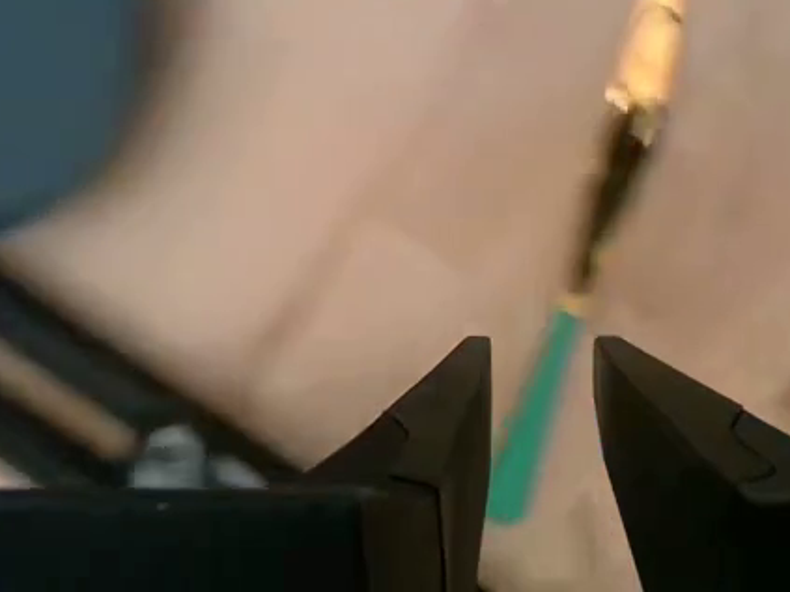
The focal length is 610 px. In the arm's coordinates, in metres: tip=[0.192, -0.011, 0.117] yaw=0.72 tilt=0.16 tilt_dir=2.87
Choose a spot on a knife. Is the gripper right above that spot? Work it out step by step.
Knife: at (600, 239)
Going straight down, the gripper lands at: (539, 239)
Gap right in the image ≈ 0.024 m
Gap up in the image ≈ 0.000 m
Image right, in the arm's axes = (cos(yaw), sin(yaw)) = (cos(0.72), sin(0.72)) = (0.752, 0.659)
Image up, in the arm's axes = (-sin(yaw), cos(yaw)) = (-0.659, 0.752)
Move = gap right × image right + gap up × image up = 0.024 × (0.752, 0.659) + 0.000 × (-0.659, 0.752) = (0.018, 0.016) m
New position = tip + move = (0.192, -0.011) + (0.018, 0.016) = (0.210, 0.005) m
Length of the move = √(0.018² + 0.016²) = 0.024 m
Lined up (within 0.02 m)? 0.024 ≥ 0.02, so no
